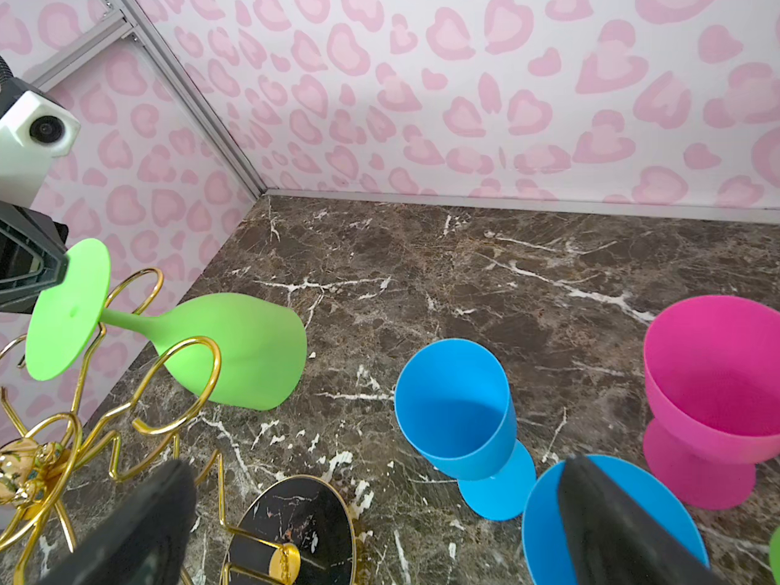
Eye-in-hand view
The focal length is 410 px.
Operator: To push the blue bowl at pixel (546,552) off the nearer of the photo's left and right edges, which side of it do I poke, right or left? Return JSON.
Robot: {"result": "left"}
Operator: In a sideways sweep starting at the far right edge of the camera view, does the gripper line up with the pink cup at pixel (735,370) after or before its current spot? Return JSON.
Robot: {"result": "before"}
